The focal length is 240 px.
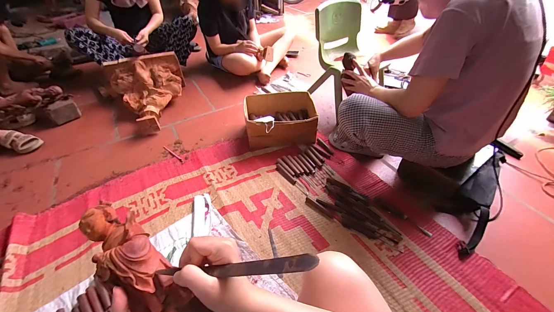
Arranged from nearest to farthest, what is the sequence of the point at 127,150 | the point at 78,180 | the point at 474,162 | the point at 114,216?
the point at 114,216 → the point at 474,162 → the point at 78,180 → the point at 127,150

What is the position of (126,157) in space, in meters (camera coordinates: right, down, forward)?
(-0.698, 0.009, 1.104)

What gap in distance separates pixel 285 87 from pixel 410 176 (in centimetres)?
93.9

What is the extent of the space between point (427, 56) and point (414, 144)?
0.267 m

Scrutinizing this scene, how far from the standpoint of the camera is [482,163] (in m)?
0.880

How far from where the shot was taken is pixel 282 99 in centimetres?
122.3

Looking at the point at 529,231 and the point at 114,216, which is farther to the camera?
the point at 529,231

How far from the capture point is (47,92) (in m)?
1.282

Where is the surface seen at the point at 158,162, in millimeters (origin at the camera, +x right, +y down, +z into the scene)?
(-533, 31, 1074)

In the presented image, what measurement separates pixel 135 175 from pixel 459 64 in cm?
119.4

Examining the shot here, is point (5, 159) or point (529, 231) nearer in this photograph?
point (529, 231)

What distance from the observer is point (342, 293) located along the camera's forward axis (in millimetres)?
339

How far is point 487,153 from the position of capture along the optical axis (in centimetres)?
89.8

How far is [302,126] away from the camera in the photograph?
1051 millimetres

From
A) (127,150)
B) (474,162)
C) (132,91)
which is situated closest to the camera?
(474,162)

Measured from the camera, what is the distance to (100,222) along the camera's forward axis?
1.067 feet

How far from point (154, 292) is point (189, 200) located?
0.654 m

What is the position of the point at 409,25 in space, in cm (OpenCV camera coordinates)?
(115.9, -113.7, 207.9)

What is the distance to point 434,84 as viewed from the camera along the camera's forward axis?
26.06 inches

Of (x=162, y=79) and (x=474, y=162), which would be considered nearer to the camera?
(x=474, y=162)

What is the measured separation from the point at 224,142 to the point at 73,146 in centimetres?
74.1

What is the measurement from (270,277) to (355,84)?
2.519ft

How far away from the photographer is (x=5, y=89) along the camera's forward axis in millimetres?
1541
